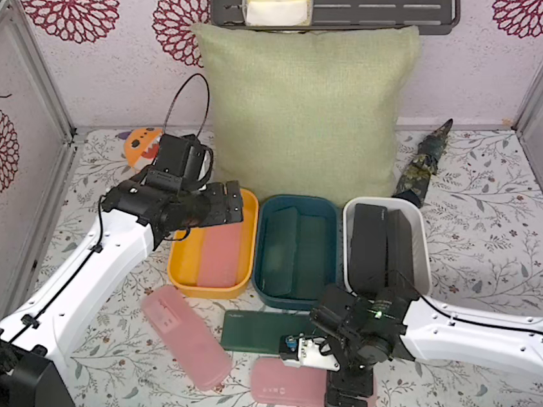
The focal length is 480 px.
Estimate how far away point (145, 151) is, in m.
1.083
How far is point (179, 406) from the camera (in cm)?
82.0
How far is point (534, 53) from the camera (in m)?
1.127
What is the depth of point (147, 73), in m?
1.145
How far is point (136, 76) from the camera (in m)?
1.154
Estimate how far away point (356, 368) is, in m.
0.705
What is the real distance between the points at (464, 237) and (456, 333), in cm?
54.4
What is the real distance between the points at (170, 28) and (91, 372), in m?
0.715
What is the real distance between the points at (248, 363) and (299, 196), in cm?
35.1
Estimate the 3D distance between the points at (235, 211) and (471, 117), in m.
0.806
